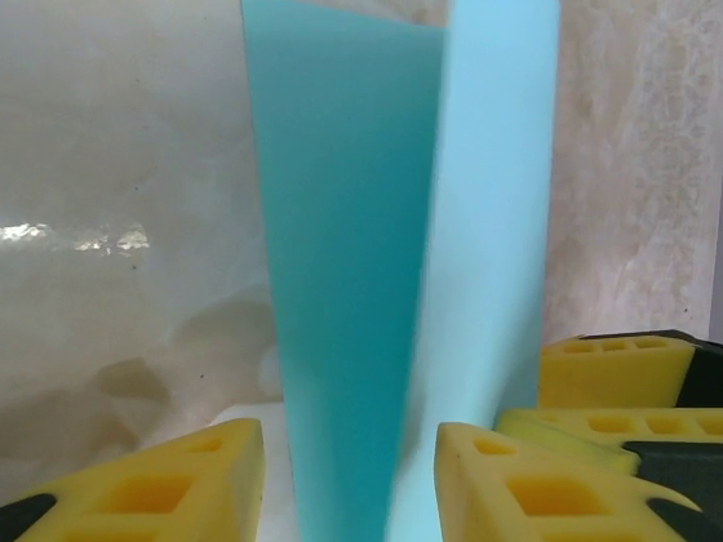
Please tell me the depth of point (5, 227) as seen from the camera. Give it in millimetres. No need to be exact. Leave out the unit.
Answer: 76
Please tell me the depth of point (160, 141) as seen from the camera. Give it in millimetres. No need to be exact. Leave out the unit.
Answer: 93
Please tell me the depth of point (23, 165) as seen from the camera. Give it in millimetres. No need to be exact. Leave out the unit.
Answer: 77
Please tell me the depth of point (50, 118) as seen from the camera. Give it in millimetres. No need to be exact. Leave out the unit.
Answer: 79
Please tell me the depth of point (160, 190) as seen from the camera. Give it in millimetres. No need to be exact. Leave out the unit.
Answer: 94
